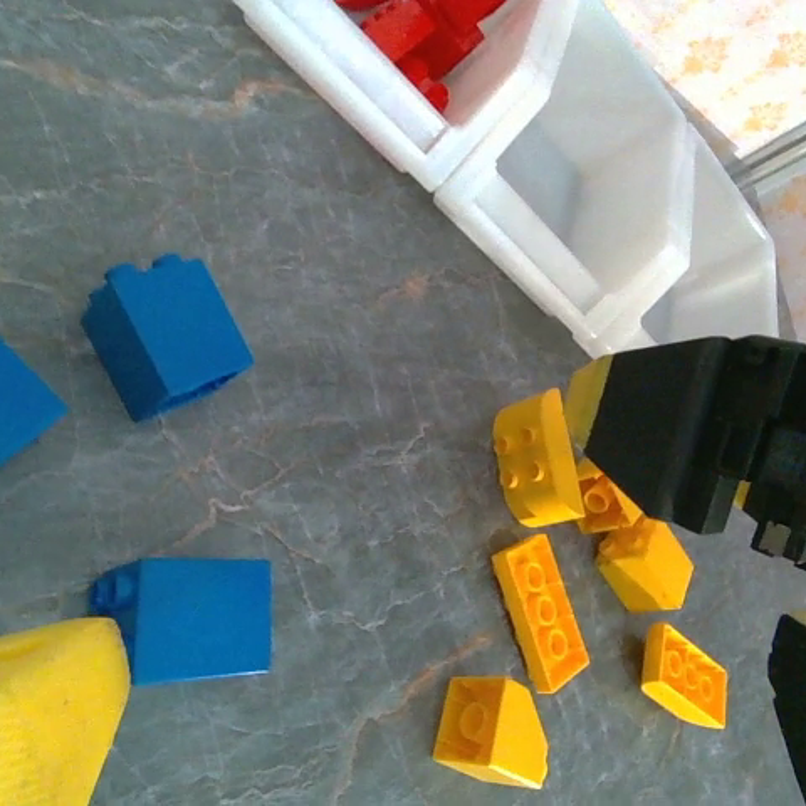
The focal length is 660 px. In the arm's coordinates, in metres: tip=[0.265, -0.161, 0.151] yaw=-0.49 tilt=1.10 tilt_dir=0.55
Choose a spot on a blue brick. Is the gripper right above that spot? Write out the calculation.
Blue brick: pixel (165, 336)
Where the gripper would land: (147, 673)
Offset right in the picture ≈ -0.011 m, after correcting for the viewing angle (in raw pixels, the point is right of the landing spot)
Offset up in the picture ≈ 0.094 m
Picture right, in the arm's axes = (cos(yaw), sin(yaw)) = (cos(-0.49), sin(-0.49)) = (0.882, -0.471)
Picture up, in the arm's axes = (-sin(yaw), cos(yaw)) = (0.471, 0.882)
Move = offset right × picture right + offset up × picture up = -0.011 × (0.882, -0.471) + 0.094 × (0.471, 0.882) = (0.035, 0.088) m
Goal = tip + move = (0.265, -0.161) + (0.035, 0.088) = (0.300, -0.073) m
Length of the move = √(0.035² + 0.088²) = 0.095 m
Lined up (within 0.02 m)? 0.095 ≥ 0.02, so no
